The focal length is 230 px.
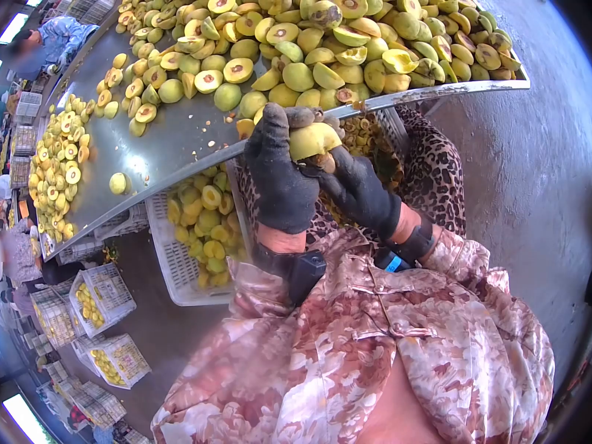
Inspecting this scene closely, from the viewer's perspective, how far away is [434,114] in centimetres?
70.5

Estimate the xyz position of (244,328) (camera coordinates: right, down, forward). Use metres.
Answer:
(-0.060, 0.127, 0.246)

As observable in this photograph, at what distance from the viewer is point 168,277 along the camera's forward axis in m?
0.67

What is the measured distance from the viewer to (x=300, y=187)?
0.793ft

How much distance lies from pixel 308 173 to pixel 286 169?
1.22 inches

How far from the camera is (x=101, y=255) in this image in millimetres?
1050

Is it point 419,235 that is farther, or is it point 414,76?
point 414,76

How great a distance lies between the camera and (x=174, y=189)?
0.71 metres

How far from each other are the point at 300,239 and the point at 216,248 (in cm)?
50.7

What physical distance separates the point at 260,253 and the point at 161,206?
0.61m

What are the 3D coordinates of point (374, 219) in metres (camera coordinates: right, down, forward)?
(0.102, -0.003, 0.281)

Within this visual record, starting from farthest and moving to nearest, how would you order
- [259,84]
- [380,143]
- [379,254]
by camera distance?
[380,143] > [259,84] > [379,254]

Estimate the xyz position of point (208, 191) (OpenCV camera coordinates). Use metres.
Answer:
(-0.254, -0.088, 0.627)

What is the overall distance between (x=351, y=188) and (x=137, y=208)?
796 mm

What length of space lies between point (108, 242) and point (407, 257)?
1.49 meters

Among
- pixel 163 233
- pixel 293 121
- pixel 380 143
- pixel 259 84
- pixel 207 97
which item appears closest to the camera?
pixel 293 121

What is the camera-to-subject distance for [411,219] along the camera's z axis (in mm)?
283

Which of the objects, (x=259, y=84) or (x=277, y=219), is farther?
(x=259, y=84)

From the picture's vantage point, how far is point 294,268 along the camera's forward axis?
10.47 inches

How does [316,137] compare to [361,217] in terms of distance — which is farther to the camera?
[361,217]

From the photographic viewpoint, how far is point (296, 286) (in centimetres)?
27.2

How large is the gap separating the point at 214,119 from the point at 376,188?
1.262 feet

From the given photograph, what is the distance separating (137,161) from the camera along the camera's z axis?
512mm
